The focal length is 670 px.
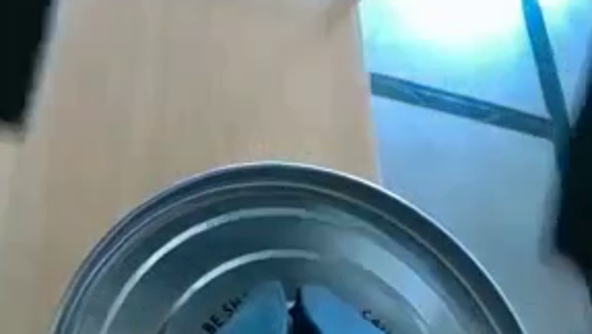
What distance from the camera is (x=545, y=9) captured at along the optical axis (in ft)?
6.19

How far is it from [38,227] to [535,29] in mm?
1754

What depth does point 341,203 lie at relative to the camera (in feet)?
0.43

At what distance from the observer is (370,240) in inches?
5.10

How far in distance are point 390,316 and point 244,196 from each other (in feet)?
0.12

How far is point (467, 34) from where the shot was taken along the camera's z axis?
1.73 m

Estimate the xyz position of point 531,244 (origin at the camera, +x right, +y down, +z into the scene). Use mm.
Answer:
(497, 167, 1466)

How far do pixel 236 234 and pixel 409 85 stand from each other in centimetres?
148.9

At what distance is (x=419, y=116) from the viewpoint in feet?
5.07

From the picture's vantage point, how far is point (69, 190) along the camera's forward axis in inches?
11.62

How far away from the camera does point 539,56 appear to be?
178.3cm

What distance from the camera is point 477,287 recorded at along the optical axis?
0.427 feet

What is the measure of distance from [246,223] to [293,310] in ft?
0.11

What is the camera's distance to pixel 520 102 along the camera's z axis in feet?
5.49

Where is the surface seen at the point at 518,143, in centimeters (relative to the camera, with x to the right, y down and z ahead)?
(50.9, -5.2, 160.5)

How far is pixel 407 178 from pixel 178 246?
1344 mm

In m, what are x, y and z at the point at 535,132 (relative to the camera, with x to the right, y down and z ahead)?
(0.558, -0.077, 1.638)
